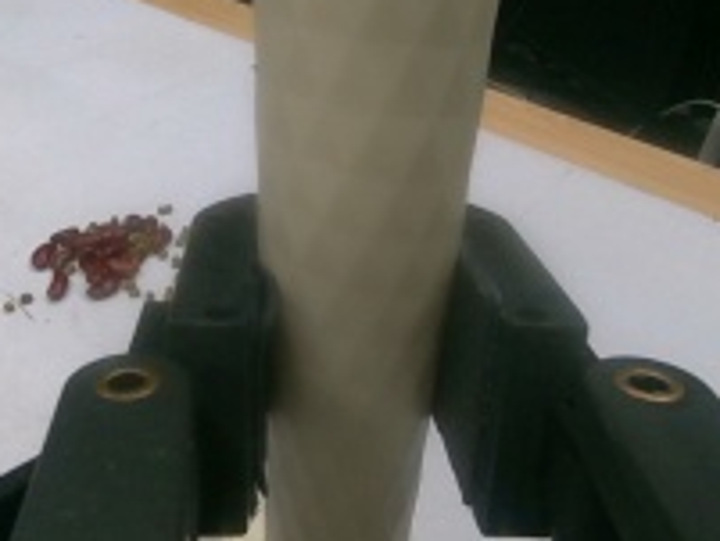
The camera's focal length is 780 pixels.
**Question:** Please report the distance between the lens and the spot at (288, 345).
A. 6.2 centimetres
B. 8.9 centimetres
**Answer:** B

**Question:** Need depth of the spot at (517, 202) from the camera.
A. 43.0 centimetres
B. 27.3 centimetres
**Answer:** A

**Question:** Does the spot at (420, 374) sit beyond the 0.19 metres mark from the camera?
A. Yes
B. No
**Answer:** B

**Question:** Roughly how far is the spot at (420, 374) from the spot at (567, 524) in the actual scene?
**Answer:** 2.3 centimetres

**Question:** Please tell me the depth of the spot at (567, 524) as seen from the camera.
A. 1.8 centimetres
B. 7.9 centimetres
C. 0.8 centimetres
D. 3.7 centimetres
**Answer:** B

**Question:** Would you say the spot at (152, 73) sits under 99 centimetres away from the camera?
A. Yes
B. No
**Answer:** A

